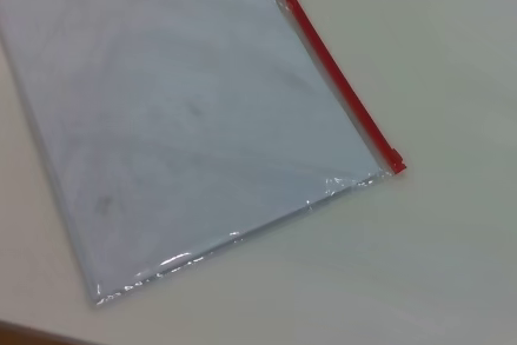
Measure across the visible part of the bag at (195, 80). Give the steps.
Actual span ≈ 23.2 cm
Endpoints: (39, 150), (314, 28)
Span in the image = √((314 - 39)² + (150 - 28)²) = 301 px
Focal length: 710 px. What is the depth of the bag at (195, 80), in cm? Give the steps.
Distance = focal length · actual span / span in the image = 710 · 23.2 / 301 = 54.7 cm
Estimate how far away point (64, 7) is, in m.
0.607
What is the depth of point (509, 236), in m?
0.508
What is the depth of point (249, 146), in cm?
54.2
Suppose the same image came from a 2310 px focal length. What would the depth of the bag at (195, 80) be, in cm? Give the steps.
Distance = focal length · actual span / span in the image = 2310 · 23.2 / 301 = 178.0 cm
